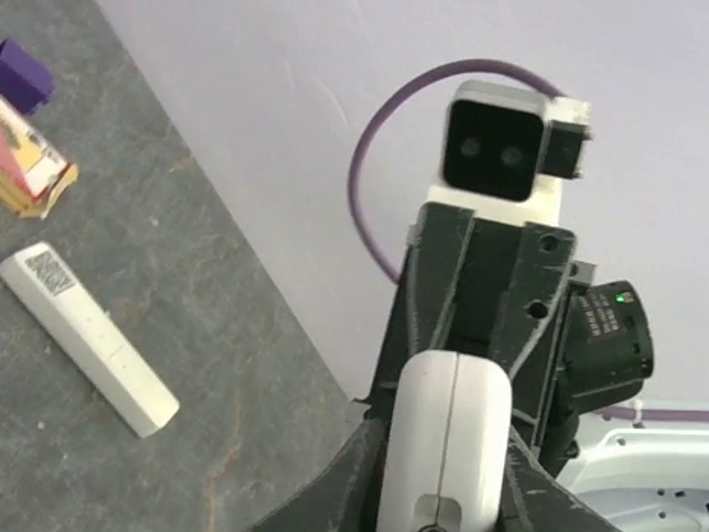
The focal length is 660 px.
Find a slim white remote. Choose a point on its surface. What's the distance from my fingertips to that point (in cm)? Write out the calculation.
Where the fingertips would meet: at (431, 433), depth ≈ 14.9 cm
Slim white remote: at (34, 272), depth ≈ 42.9 cm
Ahead = object depth − fingertip depth = 42.9 − 14.9 = 28.0 cm
Right of the fingertips ≈ -26.6 cm
Down from the fingertips ≈ -7.0 cm
Straight-line distance = √(ahead² + right² + down²) = √(28.0² + (-26.6)² + (-7.0)²) = 39.2 cm
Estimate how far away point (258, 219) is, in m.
0.79
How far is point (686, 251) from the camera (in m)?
0.73
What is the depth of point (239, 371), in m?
0.62
